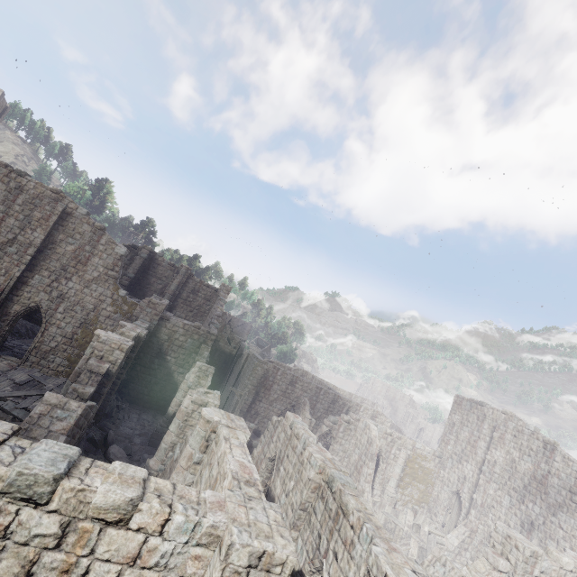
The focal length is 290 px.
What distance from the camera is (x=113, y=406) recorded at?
63.5 ft

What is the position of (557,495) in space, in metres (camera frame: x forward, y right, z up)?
(19.69, 18.36, -14.12)

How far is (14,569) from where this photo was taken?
4.00 meters

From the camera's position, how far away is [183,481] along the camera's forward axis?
8898 mm

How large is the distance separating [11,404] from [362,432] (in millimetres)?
23942

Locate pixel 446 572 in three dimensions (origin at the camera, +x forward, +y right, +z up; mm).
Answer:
(11383, 6243, -11187)

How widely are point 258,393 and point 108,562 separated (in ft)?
79.4

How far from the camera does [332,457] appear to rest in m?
11.5

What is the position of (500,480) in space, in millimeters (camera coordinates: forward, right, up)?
(23109, 17007, -15346)

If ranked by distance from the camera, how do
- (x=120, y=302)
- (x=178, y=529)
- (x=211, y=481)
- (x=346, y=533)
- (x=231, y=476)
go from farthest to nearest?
(x=120, y=302), (x=346, y=533), (x=211, y=481), (x=231, y=476), (x=178, y=529)

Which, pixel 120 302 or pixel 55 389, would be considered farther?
pixel 120 302

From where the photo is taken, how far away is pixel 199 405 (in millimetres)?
13984

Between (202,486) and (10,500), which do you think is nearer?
(10,500)

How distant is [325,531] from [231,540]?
5861 mm

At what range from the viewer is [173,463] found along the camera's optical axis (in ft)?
40.1

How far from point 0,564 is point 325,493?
329 inches

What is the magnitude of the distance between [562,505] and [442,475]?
971cm

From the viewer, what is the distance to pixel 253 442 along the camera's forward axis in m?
23.9

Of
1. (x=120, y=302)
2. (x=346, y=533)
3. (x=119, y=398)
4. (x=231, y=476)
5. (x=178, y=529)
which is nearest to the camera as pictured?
(x=178, y=529)

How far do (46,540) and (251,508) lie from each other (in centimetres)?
313

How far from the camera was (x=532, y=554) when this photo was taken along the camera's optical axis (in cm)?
1215

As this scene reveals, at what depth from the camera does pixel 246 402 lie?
27.2 meters

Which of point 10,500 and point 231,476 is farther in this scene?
point 231,476
